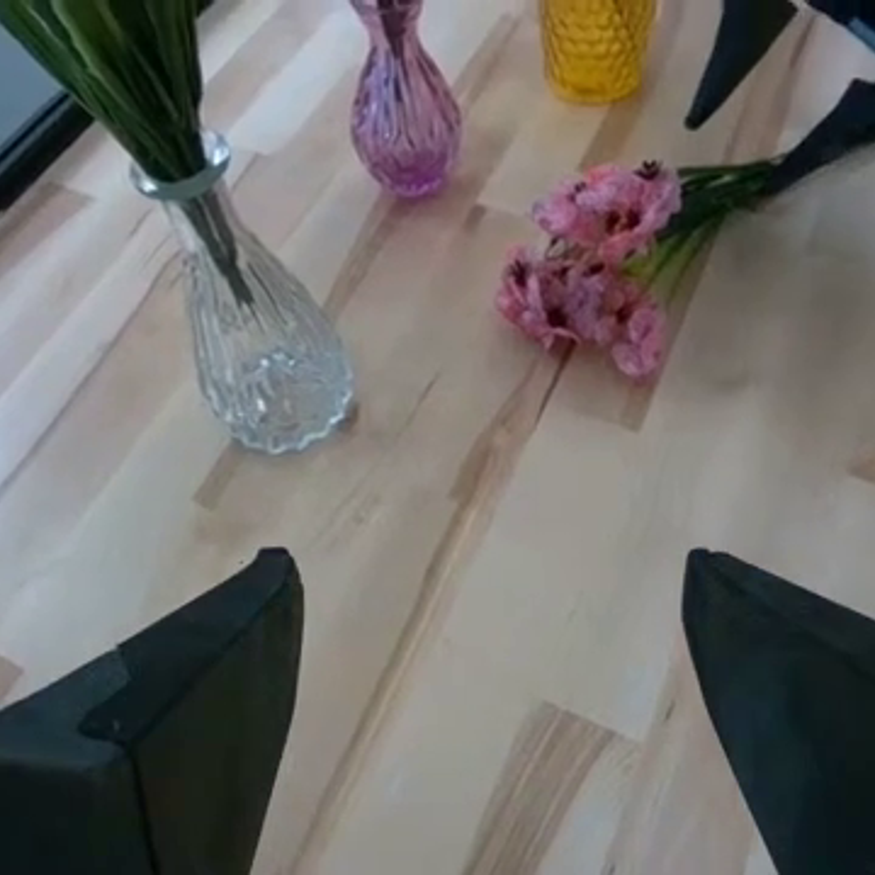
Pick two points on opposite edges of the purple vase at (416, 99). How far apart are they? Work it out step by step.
Actual size ≈ 5.1 cm
Endpoints: (356, 99), (453, 99)
Size in pixels = 453 − 356 = 97 px
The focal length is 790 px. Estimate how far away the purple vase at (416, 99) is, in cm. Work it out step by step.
Depth = focal length × actual size ÷ size in pixels = 790 × 5.1 ÷ 97 = 41.5 cm
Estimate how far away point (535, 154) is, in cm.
45.8
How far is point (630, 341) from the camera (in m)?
0.362
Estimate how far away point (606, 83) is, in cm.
46.7
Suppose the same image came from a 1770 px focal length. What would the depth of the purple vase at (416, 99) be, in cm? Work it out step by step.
Depth = focal length × actual size ÷ size in pixels = 1770 × 5.1 ÷ 97 = 93.1 cm
